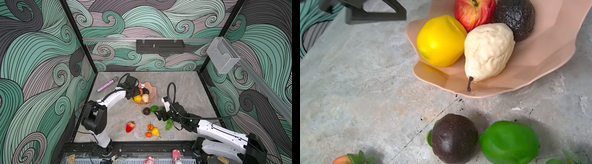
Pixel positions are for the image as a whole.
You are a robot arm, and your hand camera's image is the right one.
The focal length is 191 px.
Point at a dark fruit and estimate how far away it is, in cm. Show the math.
Pixel: (454, 140)
Opposite edges: (431, 139), (478, 139)
Span in the image = 478 − 431 = 47 px
True span ≈ 5.6 cm
Distance = focal length × true span ÷ span in the image = 191 × 5.6 ÷ 47 = 22.8 cm
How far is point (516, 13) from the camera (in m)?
0.257
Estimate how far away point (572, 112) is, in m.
0.238
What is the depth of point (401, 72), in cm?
37.0
